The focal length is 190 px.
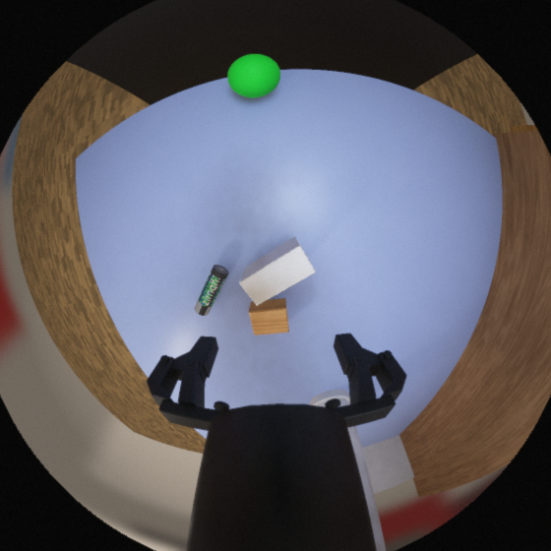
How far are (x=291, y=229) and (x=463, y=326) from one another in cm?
48.5

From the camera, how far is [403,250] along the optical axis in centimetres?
21.7

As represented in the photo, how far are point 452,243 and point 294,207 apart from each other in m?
0.274

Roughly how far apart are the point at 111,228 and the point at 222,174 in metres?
0.198

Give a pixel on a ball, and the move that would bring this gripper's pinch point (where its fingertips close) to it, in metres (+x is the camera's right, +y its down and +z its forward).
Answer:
(254, 76), offset (-0.020, -0.227, 0.002)

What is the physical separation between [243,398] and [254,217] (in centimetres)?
35.9

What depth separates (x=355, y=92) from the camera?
139mm

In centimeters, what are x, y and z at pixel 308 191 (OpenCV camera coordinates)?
(3.7, -9.5, 19.3)

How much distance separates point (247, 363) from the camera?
291mm

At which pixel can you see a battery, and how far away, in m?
[211,289], 0.216 m

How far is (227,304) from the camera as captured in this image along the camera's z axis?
9.73 inches

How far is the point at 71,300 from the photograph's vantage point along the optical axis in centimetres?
113.7

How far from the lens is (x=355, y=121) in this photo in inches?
6.17

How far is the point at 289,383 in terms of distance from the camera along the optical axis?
1.024 ft

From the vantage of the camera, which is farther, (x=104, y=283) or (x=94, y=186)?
(x=104, y=283)

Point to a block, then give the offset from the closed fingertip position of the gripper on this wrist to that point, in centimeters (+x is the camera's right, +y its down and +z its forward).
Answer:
(275, 272), offset (0.0, -4.2, 7.7)

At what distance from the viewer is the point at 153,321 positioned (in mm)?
263

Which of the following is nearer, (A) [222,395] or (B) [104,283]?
(B) [104,283]

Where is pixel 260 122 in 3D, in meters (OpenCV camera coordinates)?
(-0.017, -0.174, 0.162)

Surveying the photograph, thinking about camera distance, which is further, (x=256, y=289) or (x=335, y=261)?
(x=335, y=261)
